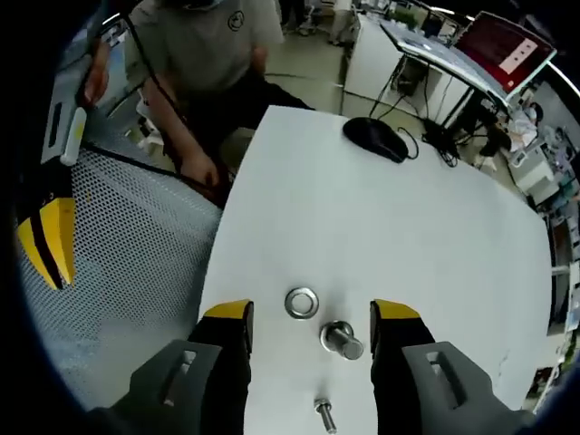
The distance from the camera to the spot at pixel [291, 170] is 25.7 cm.
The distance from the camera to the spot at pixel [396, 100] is 174.9 cm.
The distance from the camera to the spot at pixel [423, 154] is 29.9 cm.
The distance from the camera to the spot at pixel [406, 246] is 22.8 cm.
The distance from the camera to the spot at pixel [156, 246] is 15.8 cm.
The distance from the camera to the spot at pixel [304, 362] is 16.7 cm.
